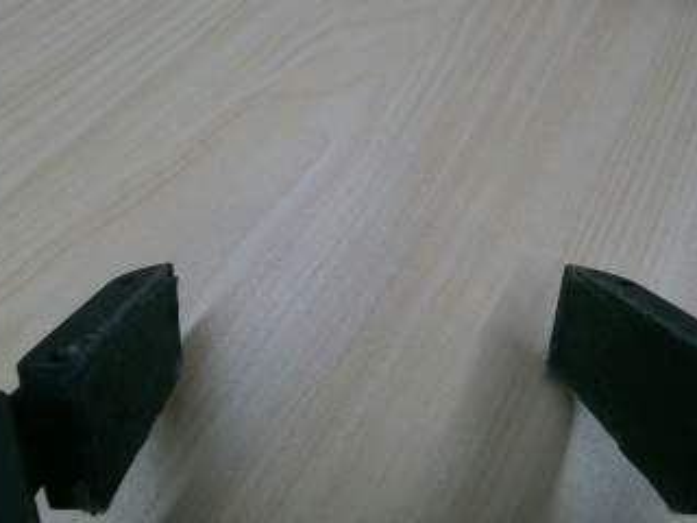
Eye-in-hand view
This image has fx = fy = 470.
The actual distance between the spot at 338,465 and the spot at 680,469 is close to 55 mm.
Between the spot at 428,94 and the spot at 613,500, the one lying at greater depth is the spot at 428,94.
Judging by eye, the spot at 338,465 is 93 mm from the camera.
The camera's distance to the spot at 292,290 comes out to 110 mm.
